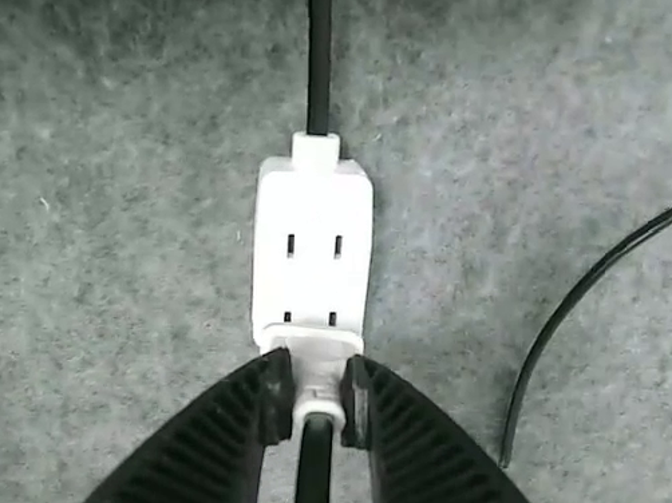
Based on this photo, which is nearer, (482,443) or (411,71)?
(411,71)

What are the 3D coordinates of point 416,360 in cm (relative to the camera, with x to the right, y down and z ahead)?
(2.6, 3.5, 19.0)

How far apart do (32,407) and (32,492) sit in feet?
0.108

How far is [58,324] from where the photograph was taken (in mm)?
177

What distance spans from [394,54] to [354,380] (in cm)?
8.7

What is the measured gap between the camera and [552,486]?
0.697 ft

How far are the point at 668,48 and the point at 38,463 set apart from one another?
0.223m

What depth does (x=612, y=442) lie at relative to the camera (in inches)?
8.18

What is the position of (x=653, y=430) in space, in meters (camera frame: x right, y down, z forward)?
(0.112, 0.063, 0.207)

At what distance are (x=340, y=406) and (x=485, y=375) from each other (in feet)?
0.274

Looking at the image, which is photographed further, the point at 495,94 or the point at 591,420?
the point at 591,420

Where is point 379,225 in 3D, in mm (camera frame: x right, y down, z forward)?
(13, -8, 174)

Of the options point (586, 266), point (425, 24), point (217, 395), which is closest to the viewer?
point (217, 395)

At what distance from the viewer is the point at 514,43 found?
160 mm

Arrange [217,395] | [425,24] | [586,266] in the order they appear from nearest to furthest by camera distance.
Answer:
[217,395], [425,24], [586,266]

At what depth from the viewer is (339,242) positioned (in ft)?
0.485

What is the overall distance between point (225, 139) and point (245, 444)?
8.7 centimetres

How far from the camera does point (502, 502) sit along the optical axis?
0.085 metres

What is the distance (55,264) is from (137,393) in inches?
1.82

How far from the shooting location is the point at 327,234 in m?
0.147

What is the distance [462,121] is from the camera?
166mm

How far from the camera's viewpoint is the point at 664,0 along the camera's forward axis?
160 mm

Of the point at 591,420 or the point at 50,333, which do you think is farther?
the point at 591,420
